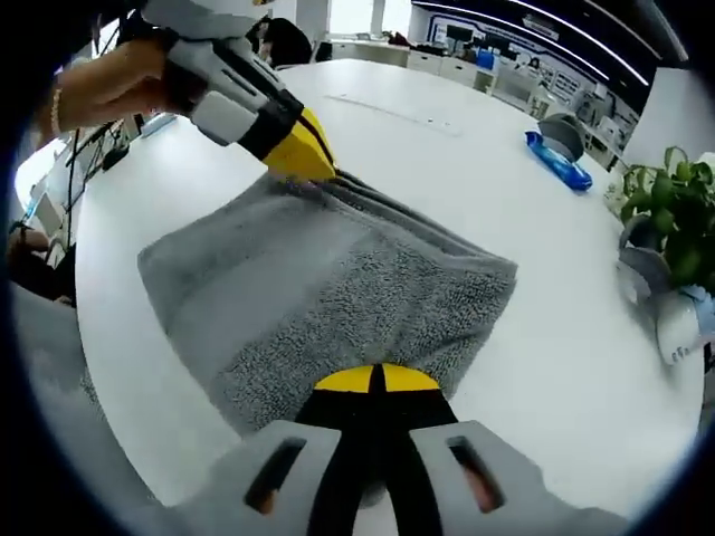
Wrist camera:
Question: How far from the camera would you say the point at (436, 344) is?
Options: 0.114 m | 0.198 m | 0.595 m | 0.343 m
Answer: 0.114 m

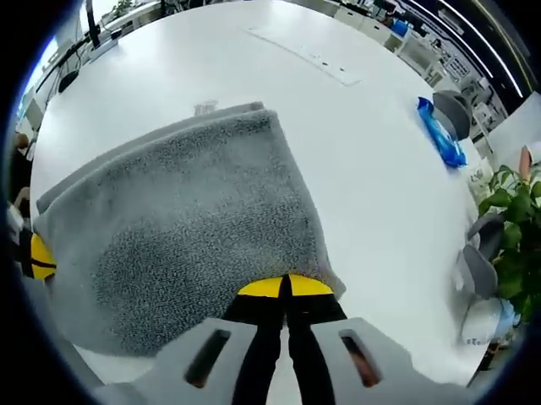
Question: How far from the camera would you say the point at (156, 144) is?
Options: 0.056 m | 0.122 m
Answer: 0.122 m

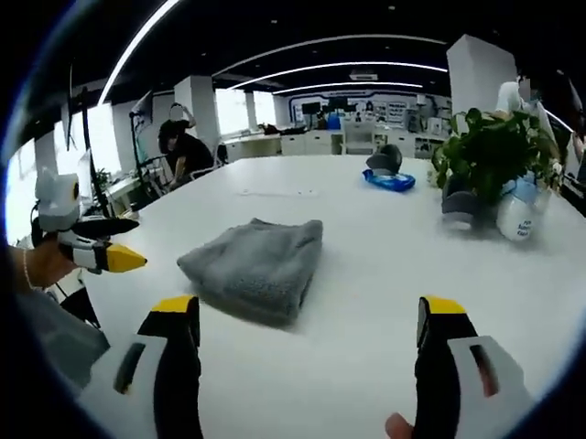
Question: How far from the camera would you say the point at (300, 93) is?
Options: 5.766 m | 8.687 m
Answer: 5.766 m

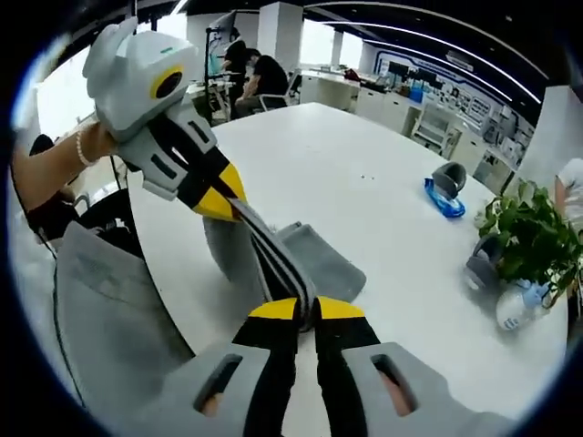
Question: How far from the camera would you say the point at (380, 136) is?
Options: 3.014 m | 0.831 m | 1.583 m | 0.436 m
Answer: 0.831 m

